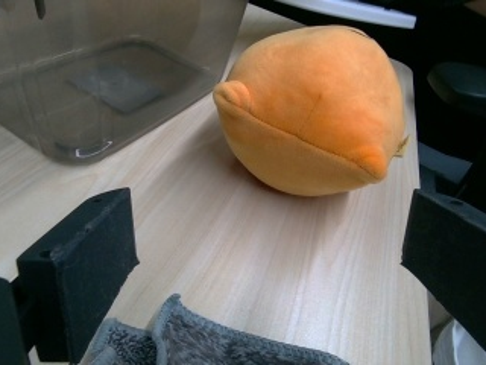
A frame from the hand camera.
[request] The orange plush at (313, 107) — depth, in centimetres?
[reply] 18.6 cm
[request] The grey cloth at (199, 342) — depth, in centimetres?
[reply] 15.2 cm
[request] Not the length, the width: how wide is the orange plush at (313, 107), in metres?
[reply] 0.119 m
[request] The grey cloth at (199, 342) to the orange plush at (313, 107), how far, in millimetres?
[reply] 135 mm
